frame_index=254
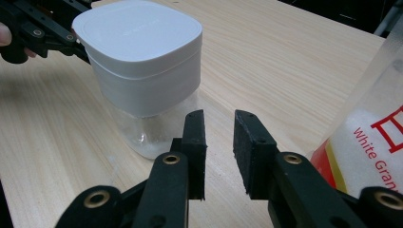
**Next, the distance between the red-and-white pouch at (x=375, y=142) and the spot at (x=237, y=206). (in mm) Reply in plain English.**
Best guess: 110 millimetres.

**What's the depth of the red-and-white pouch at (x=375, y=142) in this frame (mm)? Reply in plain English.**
The red-and-white pouch at (x=375, y=142) sits about 110 millimetres away.

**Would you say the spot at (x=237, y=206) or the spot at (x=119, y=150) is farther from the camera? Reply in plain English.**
The spot at (x=119, y=150) is further away.

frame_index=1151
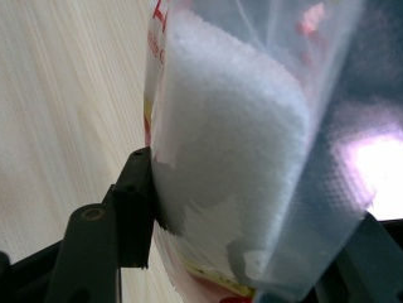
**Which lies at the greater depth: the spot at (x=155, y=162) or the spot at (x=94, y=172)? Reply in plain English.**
The spot at (x=94, y=172) is the more distant one.

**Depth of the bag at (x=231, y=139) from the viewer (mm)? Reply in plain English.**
About 55 millimetres.

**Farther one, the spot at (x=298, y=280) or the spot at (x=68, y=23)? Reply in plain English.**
It would be the spot at (x=68, y=23).

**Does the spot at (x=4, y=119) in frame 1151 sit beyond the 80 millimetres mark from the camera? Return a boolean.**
True

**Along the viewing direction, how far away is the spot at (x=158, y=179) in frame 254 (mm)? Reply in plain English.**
Around 61 millimetres.

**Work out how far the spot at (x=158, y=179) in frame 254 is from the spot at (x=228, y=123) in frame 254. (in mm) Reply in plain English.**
Roughly 181 millimetres.

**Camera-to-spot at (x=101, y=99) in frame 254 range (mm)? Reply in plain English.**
Around 255 millimetres.

